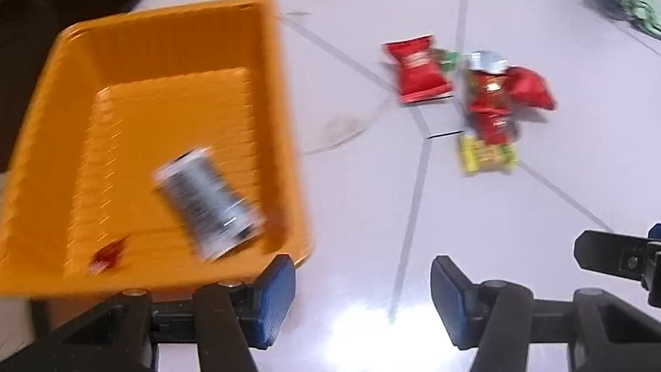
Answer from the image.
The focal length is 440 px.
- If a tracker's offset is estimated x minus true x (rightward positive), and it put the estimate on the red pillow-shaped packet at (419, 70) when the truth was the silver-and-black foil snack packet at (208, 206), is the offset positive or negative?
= positive
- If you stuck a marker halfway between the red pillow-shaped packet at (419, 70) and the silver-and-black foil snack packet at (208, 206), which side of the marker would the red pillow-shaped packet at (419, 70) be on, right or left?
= right
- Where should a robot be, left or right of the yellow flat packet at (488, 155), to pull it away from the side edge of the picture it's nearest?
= left
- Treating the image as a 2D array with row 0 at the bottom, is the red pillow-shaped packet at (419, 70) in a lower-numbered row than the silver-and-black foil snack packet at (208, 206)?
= no
